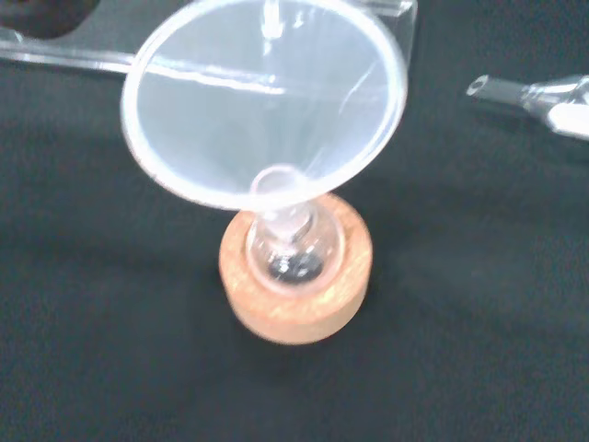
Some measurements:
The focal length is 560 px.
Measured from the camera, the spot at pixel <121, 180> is 34.8 cm away.
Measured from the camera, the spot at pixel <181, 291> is 30.9 cm away.
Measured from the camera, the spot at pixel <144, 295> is 30.9 cm away.
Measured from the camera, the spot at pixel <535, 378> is 28.2 cm away.
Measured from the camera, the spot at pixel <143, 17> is 42.4 cm away.
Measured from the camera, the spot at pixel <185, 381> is 28.5 cm away.
